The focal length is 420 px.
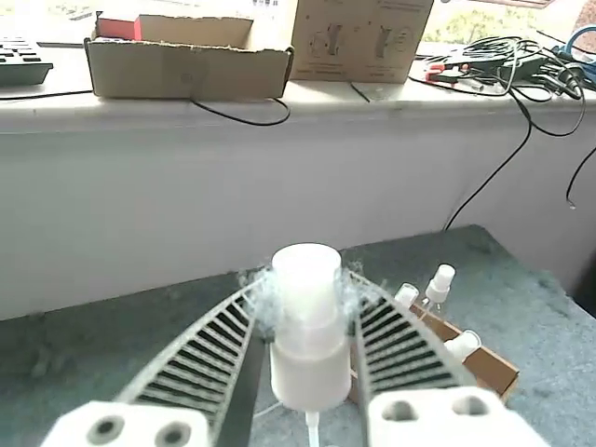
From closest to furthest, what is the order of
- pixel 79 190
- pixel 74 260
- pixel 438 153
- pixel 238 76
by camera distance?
pixel 238 76, pixel 79 190, pixel 74 260, pixel 438 153

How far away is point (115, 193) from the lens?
47.5 cm

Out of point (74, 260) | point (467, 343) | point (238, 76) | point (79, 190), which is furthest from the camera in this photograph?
point (74, 260)

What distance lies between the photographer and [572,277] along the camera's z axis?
1.184 meters

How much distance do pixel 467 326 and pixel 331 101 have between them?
366mm

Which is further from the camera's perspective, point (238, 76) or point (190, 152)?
point (190, 152)

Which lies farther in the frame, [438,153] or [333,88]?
[438,153]

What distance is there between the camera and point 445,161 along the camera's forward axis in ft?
2.216

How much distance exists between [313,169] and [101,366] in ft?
1.154

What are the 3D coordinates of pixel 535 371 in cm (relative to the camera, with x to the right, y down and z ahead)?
(30.7, 19.1, 54.5)

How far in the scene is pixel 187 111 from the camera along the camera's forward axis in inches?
16.64

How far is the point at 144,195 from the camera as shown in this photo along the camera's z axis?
1.615 feet

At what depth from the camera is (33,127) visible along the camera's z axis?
14.78 inches

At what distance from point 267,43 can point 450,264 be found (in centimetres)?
47.0

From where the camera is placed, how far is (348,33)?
50.1cm

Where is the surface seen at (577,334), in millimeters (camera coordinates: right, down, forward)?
(403, 161, 606)

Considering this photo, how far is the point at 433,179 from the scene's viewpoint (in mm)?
689

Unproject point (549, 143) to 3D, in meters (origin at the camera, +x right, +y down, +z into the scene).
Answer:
(0.455, -0.143, 0.762)

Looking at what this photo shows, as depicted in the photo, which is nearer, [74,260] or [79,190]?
[79,190]

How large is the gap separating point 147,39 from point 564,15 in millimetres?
1199

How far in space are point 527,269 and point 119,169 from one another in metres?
0.658

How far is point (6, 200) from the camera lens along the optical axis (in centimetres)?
42.8

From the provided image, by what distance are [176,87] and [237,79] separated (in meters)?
0.058
